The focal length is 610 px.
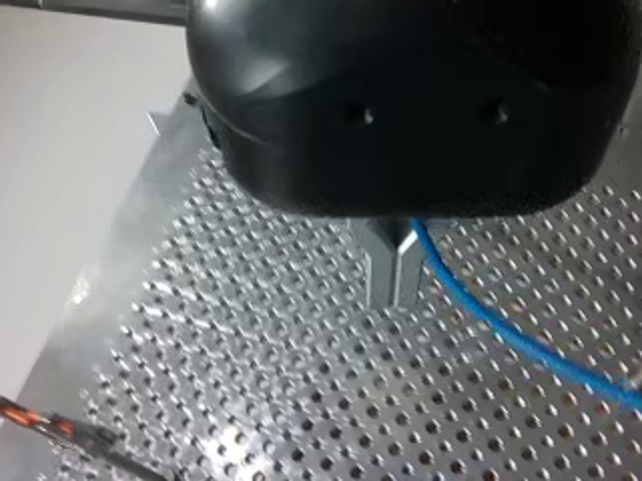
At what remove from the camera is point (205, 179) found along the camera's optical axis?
1.729 ft

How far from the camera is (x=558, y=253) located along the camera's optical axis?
43.7 centimetres

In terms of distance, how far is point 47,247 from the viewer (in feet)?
1.747

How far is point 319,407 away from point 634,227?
264mm

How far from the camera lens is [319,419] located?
1.310ft

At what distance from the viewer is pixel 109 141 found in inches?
23.18

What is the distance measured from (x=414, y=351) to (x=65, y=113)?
43.1cm

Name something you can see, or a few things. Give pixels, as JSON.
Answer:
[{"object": "cable", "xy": [554, 359]}]

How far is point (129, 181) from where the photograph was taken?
55.3 centimetres

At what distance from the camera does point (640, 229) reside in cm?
44.0

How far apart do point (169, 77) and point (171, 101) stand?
1.33 inches

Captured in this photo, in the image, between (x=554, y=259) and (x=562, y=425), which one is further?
(x=554, y=259)

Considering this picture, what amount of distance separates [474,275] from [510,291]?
1.09 inches

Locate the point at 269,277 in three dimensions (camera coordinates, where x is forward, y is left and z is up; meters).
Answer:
(0.464, 0.039, -0.028)

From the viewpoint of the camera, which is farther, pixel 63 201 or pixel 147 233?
pixel 63 201

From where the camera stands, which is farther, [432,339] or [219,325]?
[219,325]

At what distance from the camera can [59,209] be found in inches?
21.82

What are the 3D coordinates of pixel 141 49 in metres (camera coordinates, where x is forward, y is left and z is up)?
(0.655, 0.187, 0.200)
